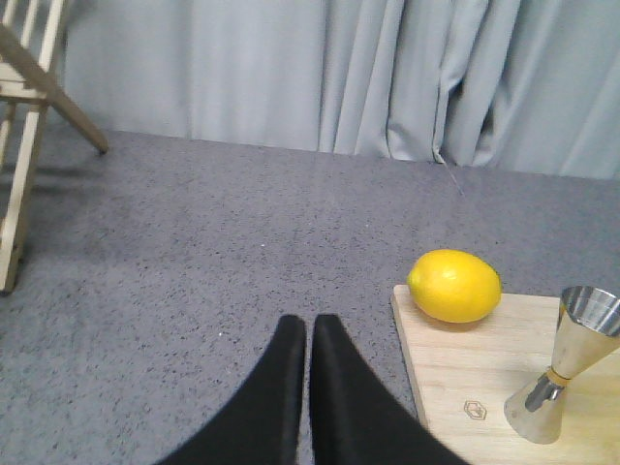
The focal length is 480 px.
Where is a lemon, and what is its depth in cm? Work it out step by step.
Position in the image: (455, 286)
Opposite edges: (409, 285), (500, 285)
Span in pixels = 500 - 409 = 91 px
Actual span: about 8.0 cm
Depth = focal length * actual span / span in pixels = 480 * 8.0 / 91 = 42.2 cm
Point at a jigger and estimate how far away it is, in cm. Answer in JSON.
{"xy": [588, 319], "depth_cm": 32.6}
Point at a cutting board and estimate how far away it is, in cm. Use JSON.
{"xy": [468, 367], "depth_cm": 40.2}
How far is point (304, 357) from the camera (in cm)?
9.9
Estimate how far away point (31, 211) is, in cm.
53.4
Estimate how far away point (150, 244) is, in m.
0.512
